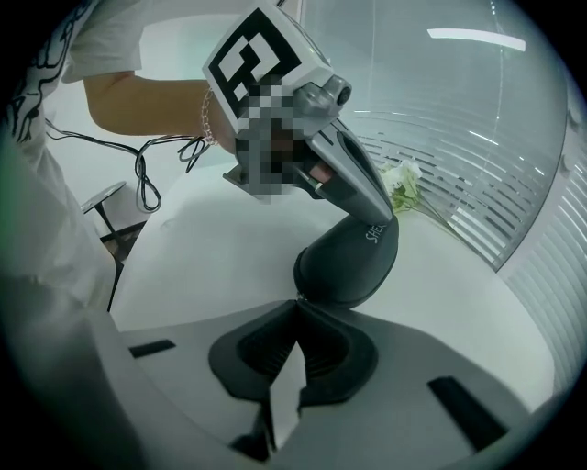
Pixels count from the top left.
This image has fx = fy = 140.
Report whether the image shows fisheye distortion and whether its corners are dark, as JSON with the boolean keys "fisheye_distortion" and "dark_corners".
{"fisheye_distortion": true, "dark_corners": true}
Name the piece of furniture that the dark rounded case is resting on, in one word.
Table
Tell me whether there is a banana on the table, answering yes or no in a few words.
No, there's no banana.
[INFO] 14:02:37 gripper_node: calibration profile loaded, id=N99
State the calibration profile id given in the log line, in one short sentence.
The calibration profile id is N99.
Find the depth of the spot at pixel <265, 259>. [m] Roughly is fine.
Maybe 0.16 m.
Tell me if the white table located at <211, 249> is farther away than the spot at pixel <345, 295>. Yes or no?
yes
